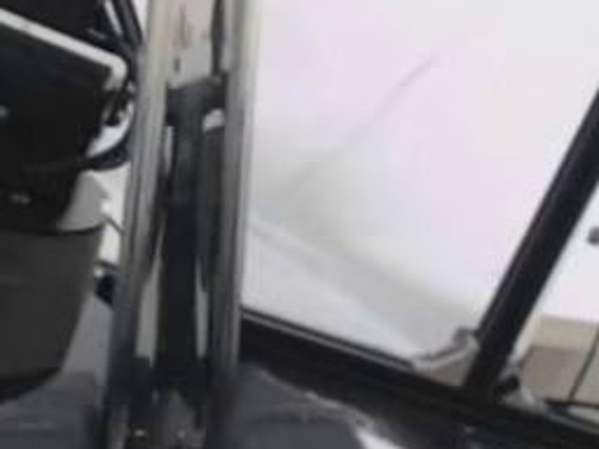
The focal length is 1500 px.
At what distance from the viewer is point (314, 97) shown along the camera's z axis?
0.95 m

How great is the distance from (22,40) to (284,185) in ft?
1.28

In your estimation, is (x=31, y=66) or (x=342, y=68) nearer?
(x=31, y=66)

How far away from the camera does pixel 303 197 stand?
0.97 metres

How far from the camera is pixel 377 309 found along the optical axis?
3.097 ft

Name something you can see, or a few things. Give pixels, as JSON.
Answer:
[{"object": "handle", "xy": [181, 256]}]

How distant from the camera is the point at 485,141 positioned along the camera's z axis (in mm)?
919

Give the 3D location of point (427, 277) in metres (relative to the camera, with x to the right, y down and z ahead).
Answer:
(0.080, 0.033, 0.947)

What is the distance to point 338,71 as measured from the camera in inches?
37.05

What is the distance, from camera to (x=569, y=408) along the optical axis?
90.6cm

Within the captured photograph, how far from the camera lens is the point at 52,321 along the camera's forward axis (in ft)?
2.09

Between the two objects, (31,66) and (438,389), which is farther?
(438,389)

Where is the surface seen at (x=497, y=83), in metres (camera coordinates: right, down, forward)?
(0.116, -0.083, 0.909)

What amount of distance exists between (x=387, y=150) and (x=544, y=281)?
14.6 centimetres

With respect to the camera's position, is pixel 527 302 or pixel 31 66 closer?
pixel 31 66

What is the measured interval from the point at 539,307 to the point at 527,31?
0.16 metres

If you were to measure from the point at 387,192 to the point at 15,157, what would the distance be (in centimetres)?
37.5

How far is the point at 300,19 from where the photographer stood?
0.94m
